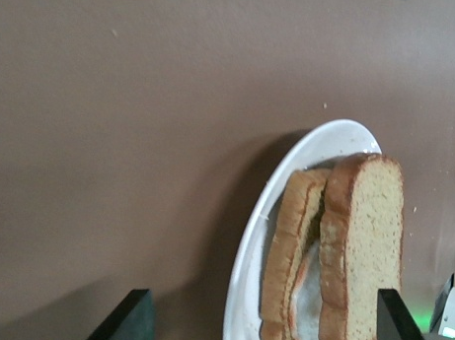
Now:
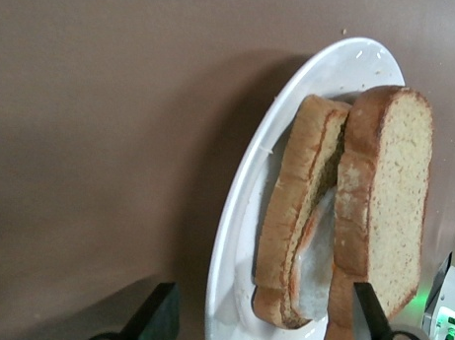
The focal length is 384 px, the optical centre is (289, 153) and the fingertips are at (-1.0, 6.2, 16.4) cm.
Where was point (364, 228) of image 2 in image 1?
[342, 272]
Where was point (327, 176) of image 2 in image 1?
[313, 230]
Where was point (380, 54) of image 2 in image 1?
[352, 127]
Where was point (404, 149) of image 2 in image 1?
[375, 203]
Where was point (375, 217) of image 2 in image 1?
[351, 262]
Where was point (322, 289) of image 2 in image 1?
[315, 320]
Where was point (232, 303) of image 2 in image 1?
[243, 335]
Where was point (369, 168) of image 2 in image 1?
[343, 225]
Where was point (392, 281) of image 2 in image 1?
[372, 311]
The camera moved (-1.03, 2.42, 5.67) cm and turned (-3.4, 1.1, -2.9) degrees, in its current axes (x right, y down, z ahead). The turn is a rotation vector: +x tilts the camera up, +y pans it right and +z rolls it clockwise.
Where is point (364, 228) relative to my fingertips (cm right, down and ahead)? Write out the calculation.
Match in image 1: (342, 272)
Lens distortion: small
Without the rotation = (342, 272) rotated by (3.4, -1.1, 2.9) degrees = (328, 249)
Disparity in x = 328 - 364 = -36 px
Pixels from centre = 328 - 289 = 39 px
Depth = (focal length * move right - pixels from centre * move ahead) / disparity = (384 * (-1.03) - 39 * 5.67) / (-36) = (-395.52 - 221.13) / (-36) = -616.65 / (-36) = 17.1 cm
Right of the camera = (x - centre x) * depth / focal length = (364 - 289) * 17.1 / 384 = 3.3 cm
Down from the camera = (y - centre y) * depth / focal length = (228 - 153) * 17.1 / 384 = 3.3 cm
Offset = (right, down, depth) - fingertips = (3.3, 3.3, 17.1) - (-1.0, 6.2, 16.4) = (4.3, -2.9, 0.7) cm
Is that point where the fingertips would close? no
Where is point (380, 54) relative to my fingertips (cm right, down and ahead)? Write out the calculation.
Match in image 1: (352, 127)
Lens distortion: small
Without the rotation = (352, 127) rotated by (3.4, -1.1, 2.9) degrees = (347, 107)
Disparity in y = 107 - 54 = 53 px
Pixels from centre = 107 - 153 = -46 px
Depth = (focal length * move down - pixels from centre * move ahead) / disparity = (384 * 2.42 - (-46) * 5.67) / 53 = (929.28 - (-260.82)) / 53 = 1190.1 / 53 = 22.5 cm
Right of the camera = (x - centre x) * depth / focal length = (380 - 289) * 22.5 / 384 = 5.3 cm
Down from the camera = (y - centre y) * depth / focal length = (54 - 153) * 22.5 / 384 = -5.8 cm
Offset = (right, down, depth) - fingertips = (5.3, -5.8, 22.5) - (-1.0, 6.2, 16.4) = (6.3, -12.0, 6.1) cm
Is that point where the fingertips would close? no
